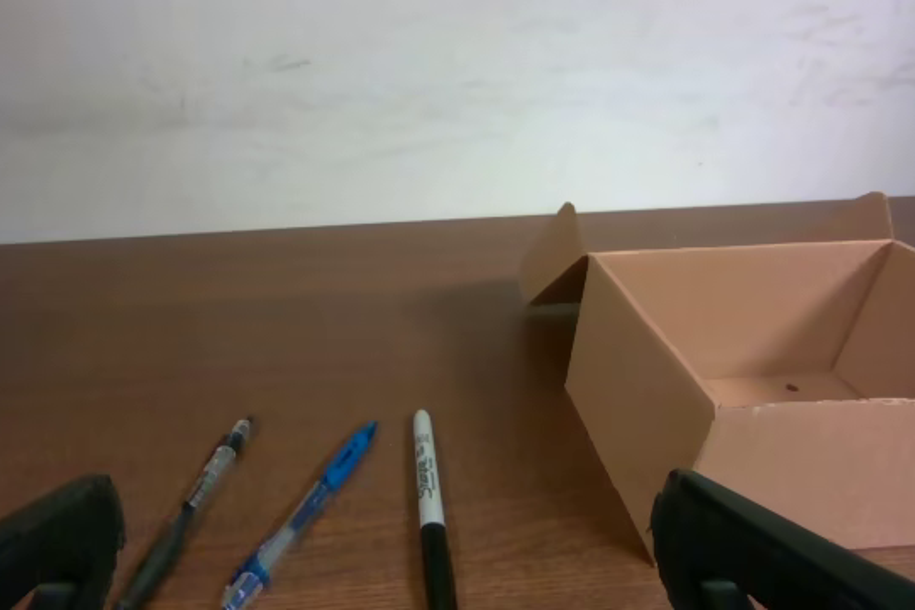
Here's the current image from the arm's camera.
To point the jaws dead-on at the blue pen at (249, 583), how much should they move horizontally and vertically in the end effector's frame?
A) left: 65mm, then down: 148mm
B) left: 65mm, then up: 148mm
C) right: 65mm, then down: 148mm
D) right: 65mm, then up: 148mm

A

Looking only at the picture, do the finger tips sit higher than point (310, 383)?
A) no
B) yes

A

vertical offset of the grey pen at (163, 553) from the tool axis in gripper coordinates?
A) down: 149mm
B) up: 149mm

A

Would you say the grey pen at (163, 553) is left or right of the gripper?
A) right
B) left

B

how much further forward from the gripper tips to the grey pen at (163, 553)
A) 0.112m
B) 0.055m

A

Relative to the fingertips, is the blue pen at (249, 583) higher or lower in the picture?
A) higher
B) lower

B

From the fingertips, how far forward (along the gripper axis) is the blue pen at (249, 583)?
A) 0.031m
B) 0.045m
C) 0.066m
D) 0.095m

D

